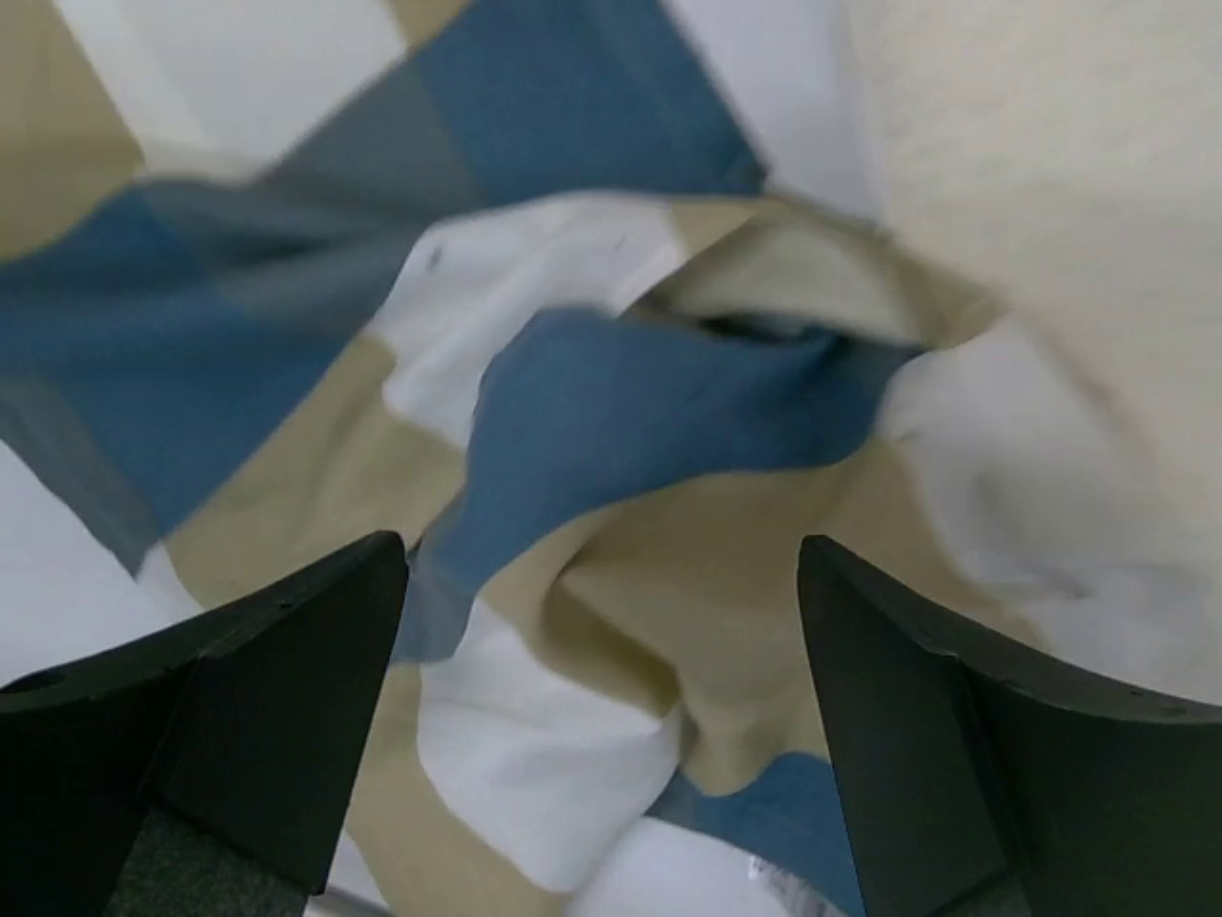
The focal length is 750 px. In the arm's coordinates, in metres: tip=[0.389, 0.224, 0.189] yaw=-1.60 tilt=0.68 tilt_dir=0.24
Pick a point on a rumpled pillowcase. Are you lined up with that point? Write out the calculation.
Rumpled pillowcase: pixel (631, 402)
Where the gripper would land if lowered vertically: (681, 444)
Offset right in the picture ≈ -0.015 m
Offset up in the picture ≈ 0.015 m
Picture right, in the arm's axes = (cos(yaw), sin(yaw)) = (cos(-1.60), sin(-1.60)) = (-0.029, -1.000)
Picture up, in the arm's axes = (-sin(yaw), cos(yaw)) = (1.000, -0.029)
Move = offset right × picture right + offset up × picture up = -0.015 × (-0.029, -1.000) + 0.015 × (1.000, -0.029) = (0.015, 0.015) m
Target = tip + move = (0.389, 0.224) + (0.015, 0.015) = (0.404, 0.239) m
Length of the move = √(0.015² + 0.015²) = 0.021 m
Lined up (within 0.02 m)? 0.021 ≥ 0.02, so no
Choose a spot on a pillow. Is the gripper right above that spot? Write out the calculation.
Pillow: pixel (1070, 172)
Where the gripper would land if lowered vertically: (681, 444)
Offset right in the picture ≈ 0.105 m
Offset up in the picture ≈ 0.081 m
Picture right, in the arm's axes = (cos(yaw), sin(yaw)) = (cos(-1.60), sin(-1.60)) = (-0.029, -1.000)
Picture up, in the arm's axes = (-sin(yaw), cos(yaw)) = (1.000, -0.029)
Move = offset right × picture right + offset up × picture up = 0.105 × (-0.029, -1.000) + 0.081 × (1.000, -0.029) = (0.078, -0.107) m
Target = tip + move = (0.389, 0.224) + (0.078, -0.107) = (0.467, 0.117) m
Length of the move = √(0.078² + (-0.107)²) = 0.132 m
Lined up (within 0.02 m)? 0.132 ≥ 0.02, so no
